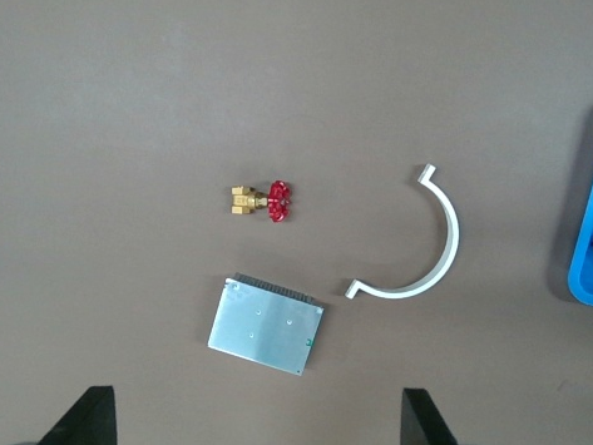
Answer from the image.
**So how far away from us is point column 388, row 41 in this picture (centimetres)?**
60.4 centimeters

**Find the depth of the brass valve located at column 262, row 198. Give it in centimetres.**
61.9 centimeters

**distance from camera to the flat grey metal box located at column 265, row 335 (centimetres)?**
62.7 centimeters

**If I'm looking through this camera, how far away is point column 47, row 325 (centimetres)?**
68.0 centimeters

